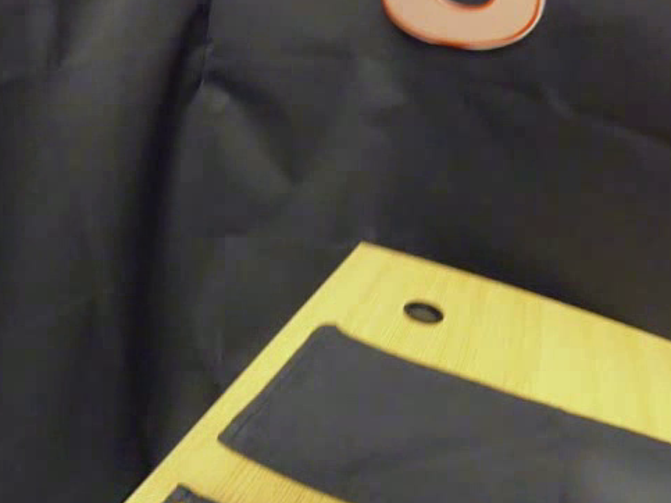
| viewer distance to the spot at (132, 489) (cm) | 81 |
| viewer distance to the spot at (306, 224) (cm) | 83 |
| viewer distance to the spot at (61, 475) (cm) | 64 |
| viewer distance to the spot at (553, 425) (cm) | 40 |
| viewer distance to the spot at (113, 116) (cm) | 60 |
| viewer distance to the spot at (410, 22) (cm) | 59 |
